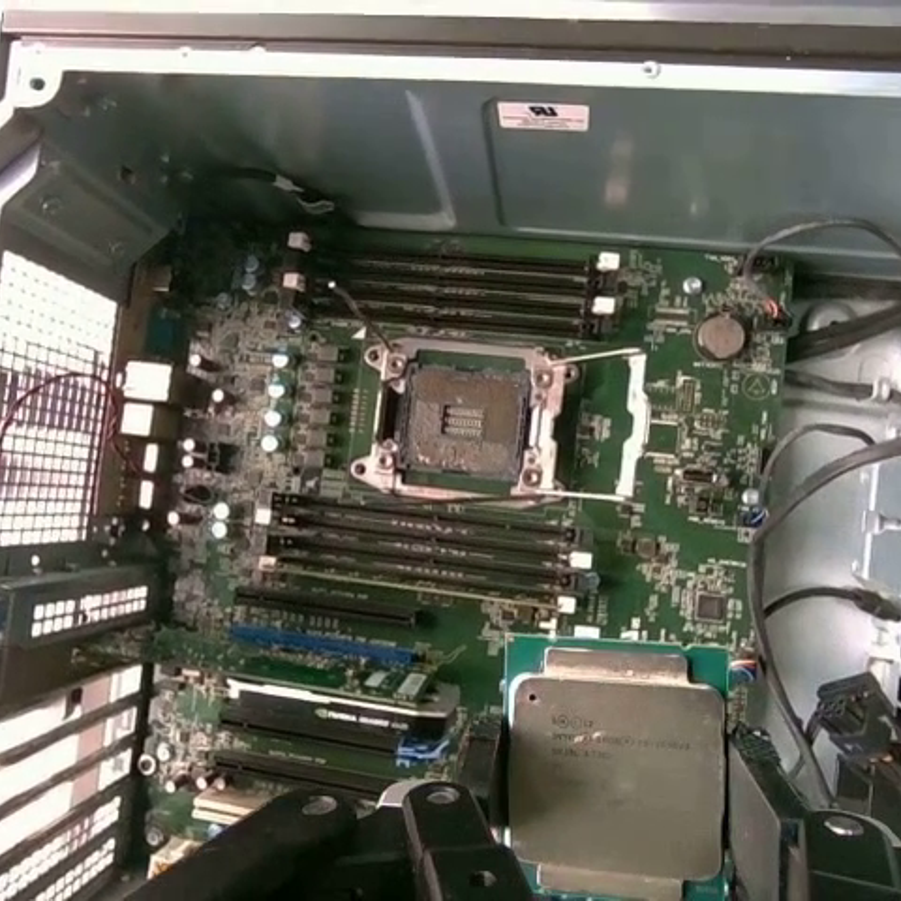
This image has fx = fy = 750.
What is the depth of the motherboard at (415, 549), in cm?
37.0
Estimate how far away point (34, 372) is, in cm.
30.2
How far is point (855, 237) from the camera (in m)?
0.32
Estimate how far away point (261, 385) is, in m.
0.38
